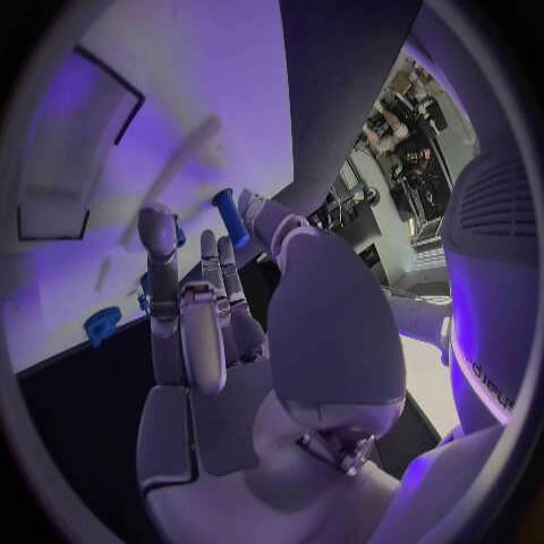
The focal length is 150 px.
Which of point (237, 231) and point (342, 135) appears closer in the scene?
point (237, 231)

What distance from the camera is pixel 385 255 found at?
232.8 cm

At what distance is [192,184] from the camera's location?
3.79 inches

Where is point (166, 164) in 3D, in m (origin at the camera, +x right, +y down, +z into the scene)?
(-0.060, -0.051, 0.070)

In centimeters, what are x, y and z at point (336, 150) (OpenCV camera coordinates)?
(11.2, -16.0, 20.5)

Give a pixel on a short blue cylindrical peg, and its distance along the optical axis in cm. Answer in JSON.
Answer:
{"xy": [228, 211], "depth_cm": 12.4}

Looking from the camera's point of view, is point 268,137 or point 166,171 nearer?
point 166,171

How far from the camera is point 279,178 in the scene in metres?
0.19

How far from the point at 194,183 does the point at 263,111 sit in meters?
0.06

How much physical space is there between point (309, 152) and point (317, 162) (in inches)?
1.96

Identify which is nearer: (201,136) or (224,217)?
(201,136)

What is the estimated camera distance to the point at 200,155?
0.08m

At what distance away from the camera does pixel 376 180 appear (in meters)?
2.15

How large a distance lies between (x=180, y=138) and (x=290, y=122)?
9.2cm

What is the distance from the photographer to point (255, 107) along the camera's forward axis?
7.7cm

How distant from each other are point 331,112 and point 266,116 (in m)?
0.09

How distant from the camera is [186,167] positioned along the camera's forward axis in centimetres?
8.1

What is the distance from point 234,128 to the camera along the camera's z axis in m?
0.08
